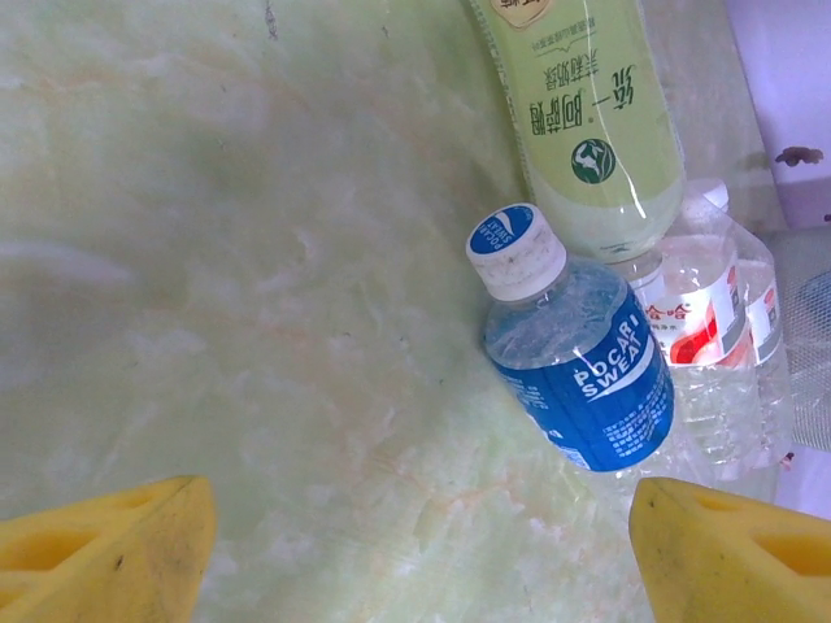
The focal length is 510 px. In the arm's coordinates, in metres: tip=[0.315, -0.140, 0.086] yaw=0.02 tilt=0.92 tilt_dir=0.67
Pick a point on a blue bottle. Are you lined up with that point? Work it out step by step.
Blue bottle: at (578, 365)
Going straight down, the gripper lands at: (242, 412)
Offset right in the picture ≈ 0.099 m
Offset up in the picture ≈ 0.010 m
Picture right, in the arm's axes = (cos(yaw), sin(yaw)) = (cos(0.02), sin(0.02)) = (1.000, 0.020)
Picture up, in the arm's axes = (-sin(yaw), cos(yaw)) = (-0.020, 1.000)
Move = offset right * picture right + offset up * picture up = 0.099 * (1.000, 0.020) + 0.010 * (-0.020, 1.000) = (0.099, 0.012) m
Target = tip + move = (0.315, -0.140) + (0.099, 0.012) = (0.414, -0.128) m
Distance to move = sqrt(0.099^2 + 0.012^2) = 0.100 m
Lined up (within 0.02 m)? 0.100 >= 0.02, so no
